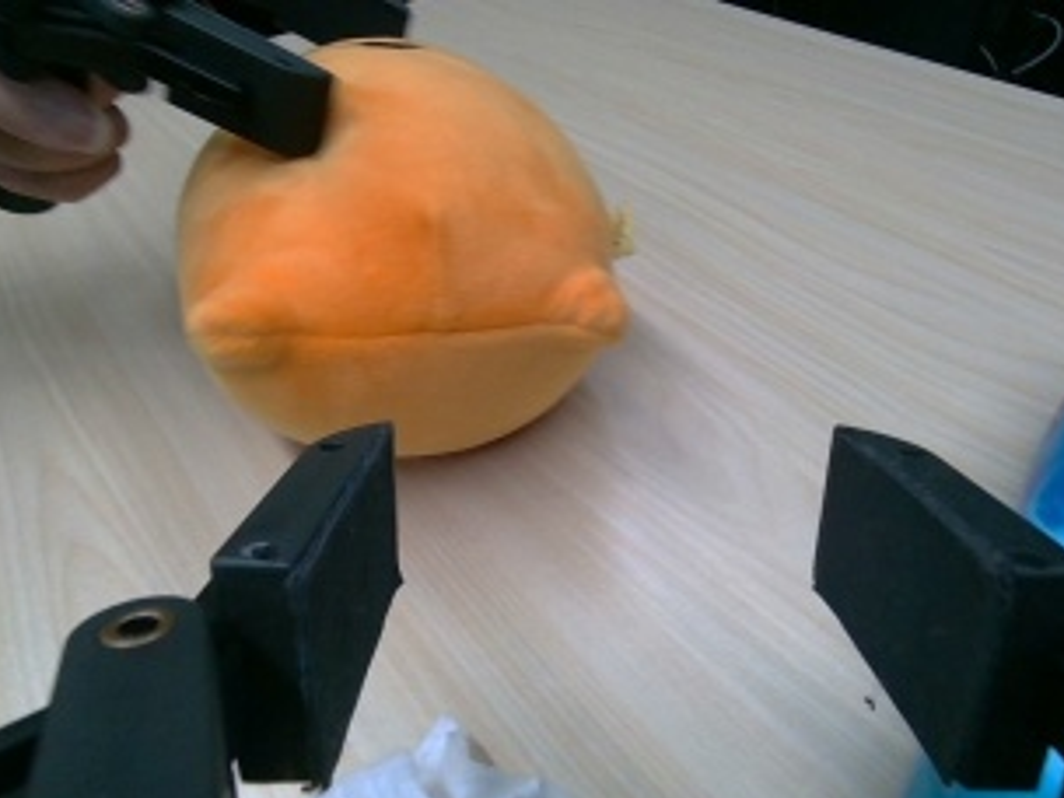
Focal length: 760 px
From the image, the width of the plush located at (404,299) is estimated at 115 mm.
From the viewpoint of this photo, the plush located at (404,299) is 186 mm away.
